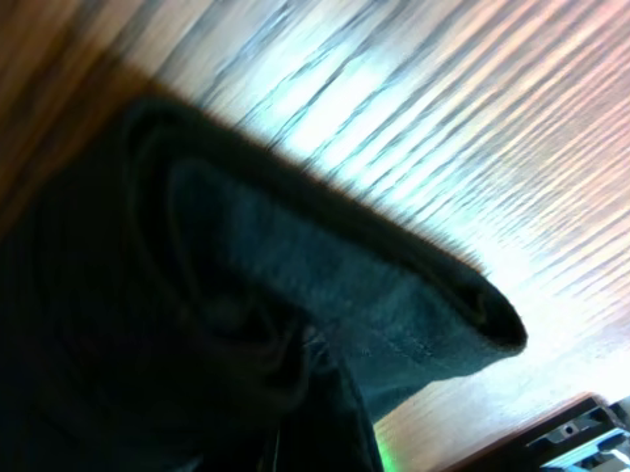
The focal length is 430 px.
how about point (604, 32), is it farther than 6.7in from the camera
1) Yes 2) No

2

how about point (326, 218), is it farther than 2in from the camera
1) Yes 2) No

1

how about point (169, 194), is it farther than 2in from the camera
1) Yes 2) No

1

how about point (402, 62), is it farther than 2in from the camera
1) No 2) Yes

2

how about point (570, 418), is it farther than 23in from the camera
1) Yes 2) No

2

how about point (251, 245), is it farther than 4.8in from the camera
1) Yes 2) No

2

